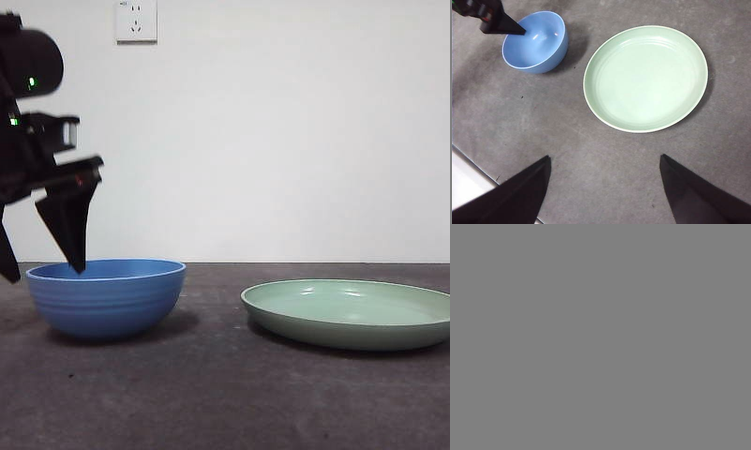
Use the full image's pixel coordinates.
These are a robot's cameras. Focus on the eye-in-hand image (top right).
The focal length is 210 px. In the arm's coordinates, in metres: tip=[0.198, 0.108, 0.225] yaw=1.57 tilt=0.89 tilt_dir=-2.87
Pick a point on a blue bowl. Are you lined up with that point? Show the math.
Blue bowl: at (536, 42)
Spot straight below the gripper: (649, 196)
Error right in the image ≈ -0.206 m
Error up in the image ≈ 0.310 m
Image right, in the arm's axes = (cos(yaw), sin(yaw)) = (cos(1.57), sin(1.57)) = (0.001, 1.000)
Image up, in the arm's axes = (-sin(yaw), cos(yaw)) = (-1.000, 0.001)
Move = error right × image right + error up × image up = -0.206 × (0.001, 1.000) + 0.310 × (-1.000, 0.001) = (-0.310, -0.206) m
New position = tip + move = (0.198, 0.108) + (-0.310, -0.206) = (-0.112, -0.098) m
Distance to move = √((-0.310)² + (-0.206)²) = 0.372 m
Lined up (within 0.02 m)? 0.372 ≥ 0.02, so no
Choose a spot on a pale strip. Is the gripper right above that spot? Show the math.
Pale strip: at (468, 179)
Spot straight below the gripper: (649, 196)
Error right in the image ≈ -0.320 m
Error up in the image ≈ 0.034 m
Image right, in the arm's axes = (cos(yaw), sin(yaw)) = (cos(1.57), sin(1.57)) = (0.001, 1.000)
Image up, in the arm's axes = (-sin(yaw), cos(yaw)) = (-1.000, 0.001)
Move = error right × image right + error up × image up = -0.320 × (0.001, 1.000) + 0.034 × (-1.000, 0.001) = (-0.034, -0.320) m
New position = tip + move = (0.198, 0.108) + (-0.034, -0.320) = (0.164, -0.212) m
Distance to move = √((-0.034)² + (-0.320)²) = 0.322 m
Lined up (within 0.02 m)? 0.322 ≥ 0.02, so no
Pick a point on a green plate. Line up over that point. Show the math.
Green plate: at (646, 77)
Spot straight below the gripper: (649, 196)
Error right in the image ≈ 0.014 m
Error up in the image ≈ 0.191 m
Image right, in the arm's axes = (cos(yaw), sin(yaw)) = (cos(1.57), sin(1.57)) = (0.001, 1.000)
Image up, in the arm's axes = (-sin(yaw), cos(yaw)) = (-1.000, 0.001)
Move = error right × image right + error up × image up = 0.014 × (0.001, 1.000) + 0.191 × (-1.000, 0.001) = (-0.191, 0.014) m
New position = tip + move = (0.198, 0.108) + (-0.191, 0.014) = (0.007, 0.122) m
Distance to move = √((-0.191)² + 0.014²) = 0.192 m
Lined up already (within 0.02 m)? 0.192 ≥ 0.02, so no
